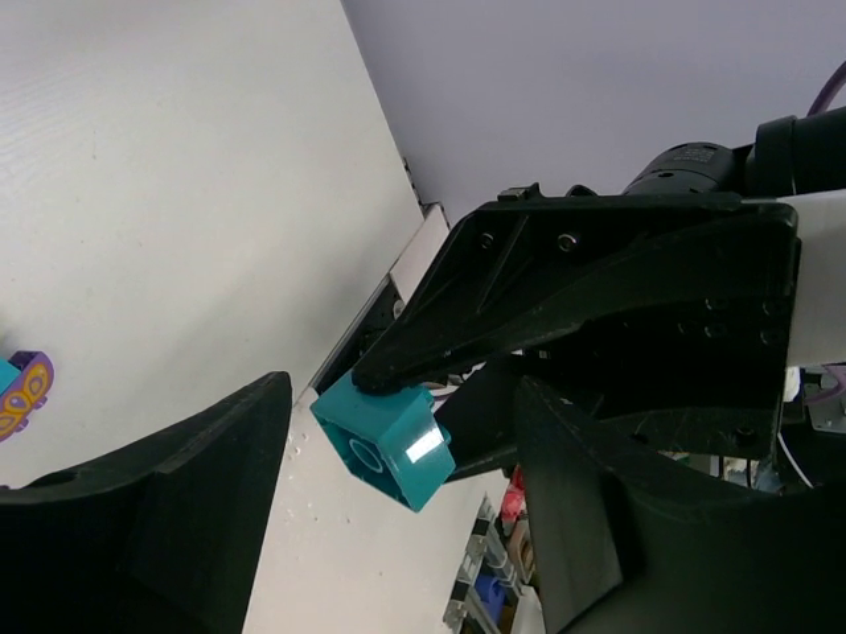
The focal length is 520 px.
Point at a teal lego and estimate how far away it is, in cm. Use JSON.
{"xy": [389, 439], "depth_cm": 13.5}
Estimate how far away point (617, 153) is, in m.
0.662
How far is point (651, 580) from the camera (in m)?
0.061
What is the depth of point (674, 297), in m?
0.140
